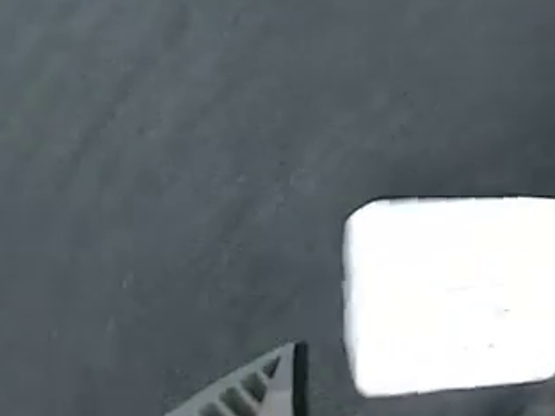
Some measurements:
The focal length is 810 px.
point [458, 180] camera distance:
14.6 centimetres
front-most of point [418, 397], point [191, 89]:
point [191, 89]
point [518, 384] range from camera:
16.3 centimetres
depth to point [495, 175]:
14.5 centimetres
farther from camera (point [520, 104] vs point [235, 415]):
point [520, 104]
